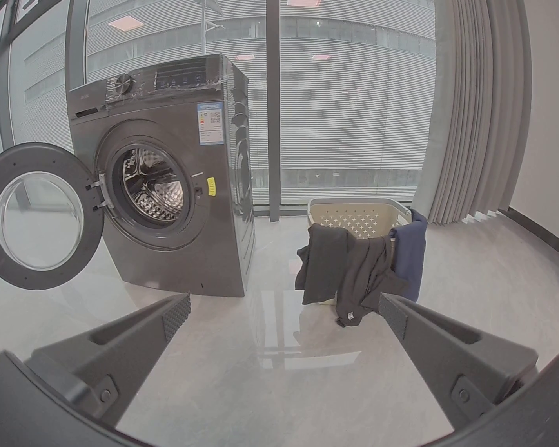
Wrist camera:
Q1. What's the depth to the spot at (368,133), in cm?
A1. 120.0

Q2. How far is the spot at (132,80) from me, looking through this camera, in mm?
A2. 397

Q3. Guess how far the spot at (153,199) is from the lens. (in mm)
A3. 849

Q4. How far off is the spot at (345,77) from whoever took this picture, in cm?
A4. 101.4

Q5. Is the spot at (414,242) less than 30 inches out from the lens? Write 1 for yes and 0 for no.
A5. 1

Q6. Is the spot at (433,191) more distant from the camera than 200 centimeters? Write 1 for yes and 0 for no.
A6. 0

